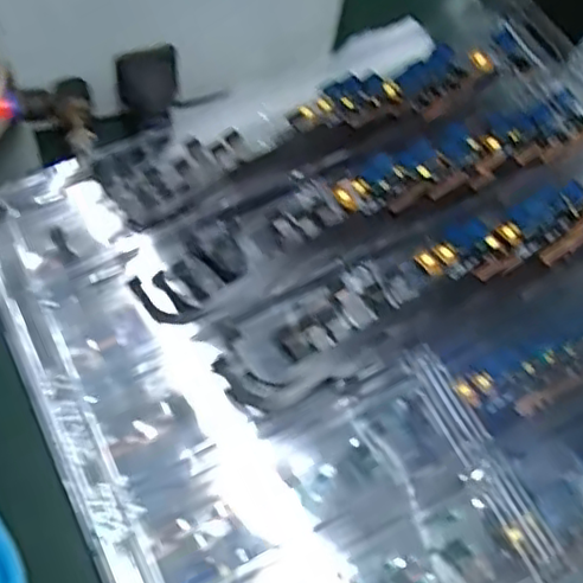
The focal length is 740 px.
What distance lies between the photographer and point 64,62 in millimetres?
318

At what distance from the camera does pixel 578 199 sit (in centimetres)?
31.4

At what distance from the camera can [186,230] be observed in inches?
11.49

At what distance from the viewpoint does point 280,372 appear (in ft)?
0.904

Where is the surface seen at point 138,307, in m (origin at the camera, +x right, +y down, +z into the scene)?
(-0.060, 0.006, 0.285)

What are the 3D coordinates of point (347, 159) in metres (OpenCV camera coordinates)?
(0.023, -0.055, 0.311)

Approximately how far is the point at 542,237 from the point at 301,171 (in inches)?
3.84

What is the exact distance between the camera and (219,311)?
0.912 ft

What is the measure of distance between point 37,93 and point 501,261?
213 millimetres

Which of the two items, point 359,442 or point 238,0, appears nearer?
point 359,442

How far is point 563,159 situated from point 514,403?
10.4 centimetres

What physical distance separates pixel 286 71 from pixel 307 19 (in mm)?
32

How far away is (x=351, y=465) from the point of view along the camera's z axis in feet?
0.888

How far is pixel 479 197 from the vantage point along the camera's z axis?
309 millimetres

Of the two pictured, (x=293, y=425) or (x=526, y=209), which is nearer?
(x=293, y=425)

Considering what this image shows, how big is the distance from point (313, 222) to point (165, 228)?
60 millimetres

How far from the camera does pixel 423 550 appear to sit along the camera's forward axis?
10.42 inches

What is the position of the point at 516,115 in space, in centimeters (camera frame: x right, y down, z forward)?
(9.4, -7.5, 32.7)

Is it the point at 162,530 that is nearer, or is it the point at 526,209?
the point at 162,530

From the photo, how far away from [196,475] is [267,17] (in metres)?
0.201

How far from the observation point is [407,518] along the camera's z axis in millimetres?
268
